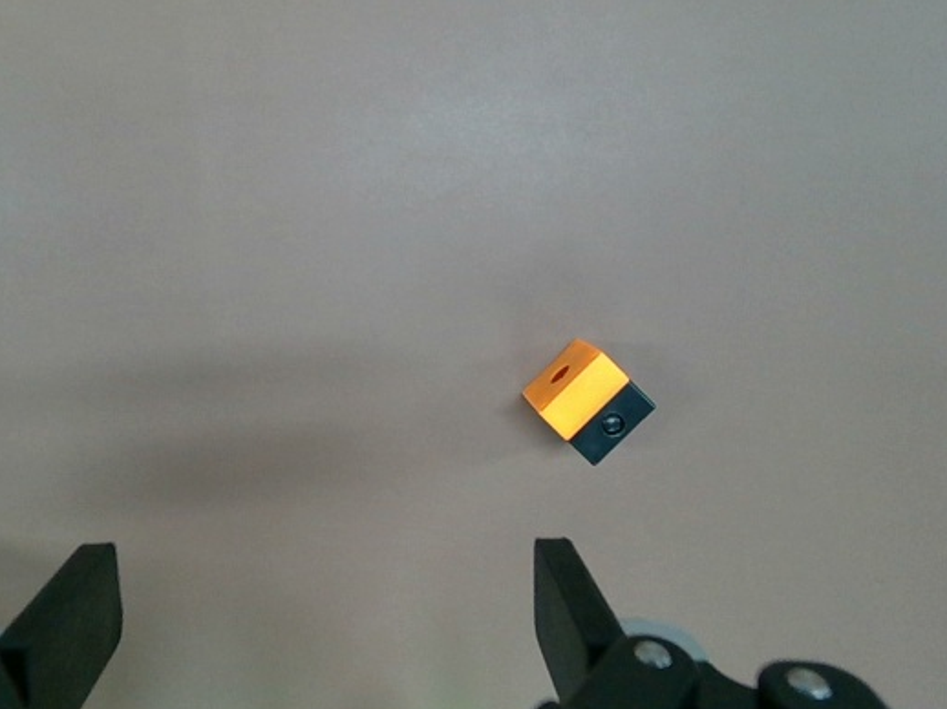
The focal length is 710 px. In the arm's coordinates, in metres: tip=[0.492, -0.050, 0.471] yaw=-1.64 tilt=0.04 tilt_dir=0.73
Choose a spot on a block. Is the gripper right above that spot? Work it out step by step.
Block: pixel (582, 395)
Where the gripper would land: (373, 314)
Gap right in the picture: about 0.168 m
Gap up in the picture: about -0.058 m
Picture right, in the arm's axes = (cos(yaw), sin(yaw)) = (cos(-1.64), sin(-1.64)) = (-0.069, -0.998)
Picture up, in the arm's axes = (-sin(yaw), cos(yaw)) = (0.998, -0.069)
Move = gap right * picture right + gap up * picture up = 0.168 * (-0.069, -0.998) + (-0.058) * (0.998, -0.069) = (-0.069, -0.164) m
Goal = tip + move = (0.492, -0.050) + (-0.069, -0.164) = (0.423, -0.214) m
Distance to move = sqrt((-0.069)^2 + (-0.164)^2) = 0.178 m
Lined up (within 0.02 m)? 0.178 >= 0.02, so no
